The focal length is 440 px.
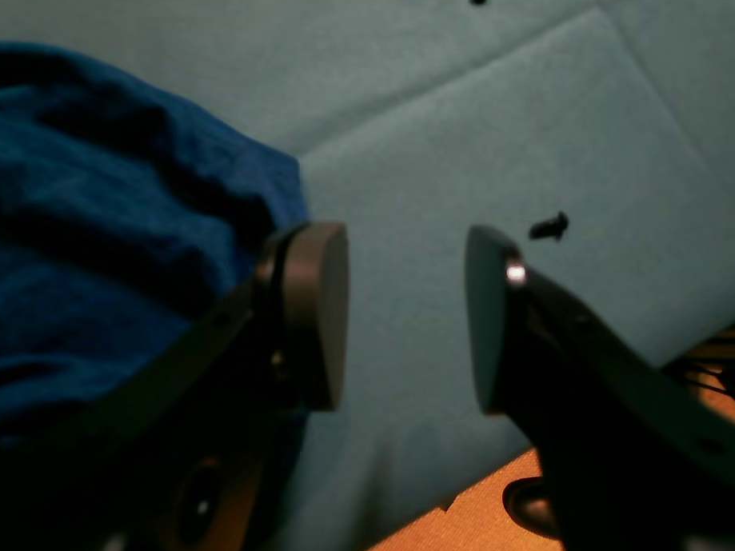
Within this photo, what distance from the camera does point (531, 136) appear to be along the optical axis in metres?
0.206

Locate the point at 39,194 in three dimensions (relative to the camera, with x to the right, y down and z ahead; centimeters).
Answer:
(-13.3, -3.3, 19.0)

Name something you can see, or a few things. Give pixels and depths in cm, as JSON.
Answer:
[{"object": "t-shirt", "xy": [50, 231], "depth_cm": 19.1}]

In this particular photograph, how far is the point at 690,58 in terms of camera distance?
21.6 centimetres

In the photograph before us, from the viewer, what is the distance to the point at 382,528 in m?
0.177

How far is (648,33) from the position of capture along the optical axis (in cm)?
21.8

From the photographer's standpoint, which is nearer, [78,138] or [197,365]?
[197,365]

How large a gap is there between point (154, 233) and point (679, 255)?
235 mm

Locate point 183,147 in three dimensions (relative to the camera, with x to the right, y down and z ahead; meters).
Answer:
(-0.075, -0.053, 0.187)

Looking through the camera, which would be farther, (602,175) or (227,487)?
(602,175)

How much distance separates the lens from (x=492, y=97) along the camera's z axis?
210mm

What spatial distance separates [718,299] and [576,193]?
8.4cm

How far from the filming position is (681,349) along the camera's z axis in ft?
0.625

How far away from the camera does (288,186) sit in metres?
0.188

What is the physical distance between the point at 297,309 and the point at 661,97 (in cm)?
22.7

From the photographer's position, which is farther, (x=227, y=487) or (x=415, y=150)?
(x=415, y=150)

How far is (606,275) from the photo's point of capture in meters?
0.195
